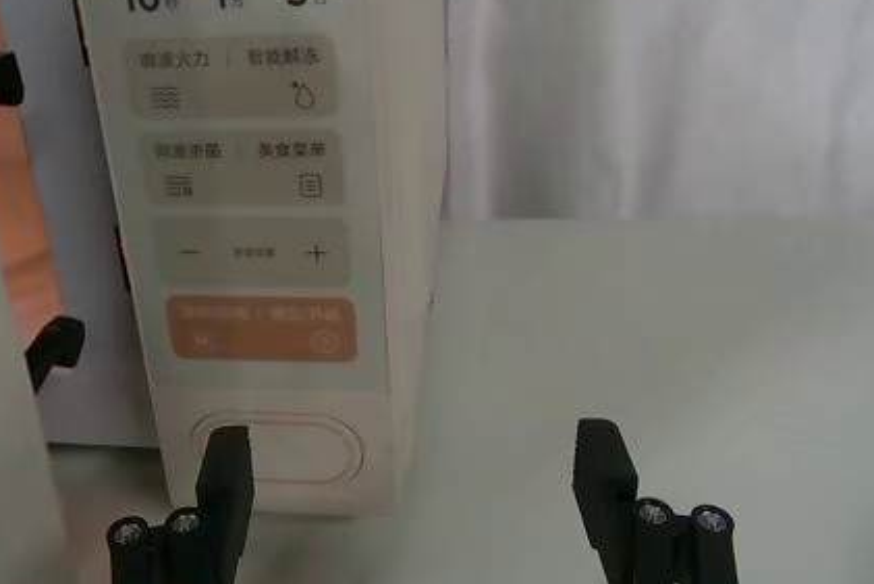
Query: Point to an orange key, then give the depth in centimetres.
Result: <262, 329>, 25.2cm
